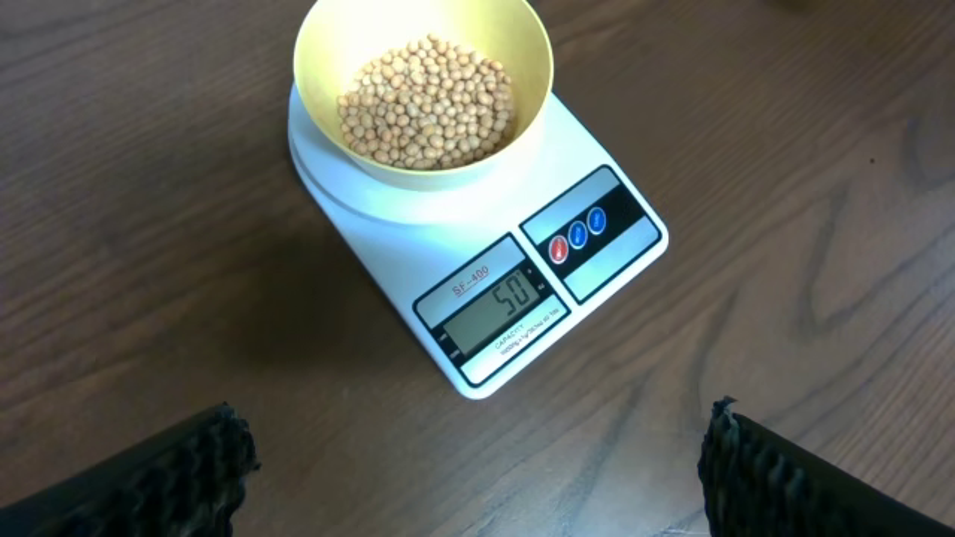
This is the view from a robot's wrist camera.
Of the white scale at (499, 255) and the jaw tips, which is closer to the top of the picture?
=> The white scale at (499, 255).
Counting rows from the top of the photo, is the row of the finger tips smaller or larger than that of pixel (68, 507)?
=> Smaller.
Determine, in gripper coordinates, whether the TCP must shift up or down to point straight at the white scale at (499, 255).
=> Down.
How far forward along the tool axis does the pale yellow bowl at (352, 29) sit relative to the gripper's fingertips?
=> About 20.3 centimeters.
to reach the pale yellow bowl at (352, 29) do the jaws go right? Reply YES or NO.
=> NO
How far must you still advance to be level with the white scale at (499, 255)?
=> Approximately 16.8 centimeters.
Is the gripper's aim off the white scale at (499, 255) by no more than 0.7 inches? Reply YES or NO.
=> NO
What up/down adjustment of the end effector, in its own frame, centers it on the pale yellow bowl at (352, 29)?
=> Up 7.4 centimeters.
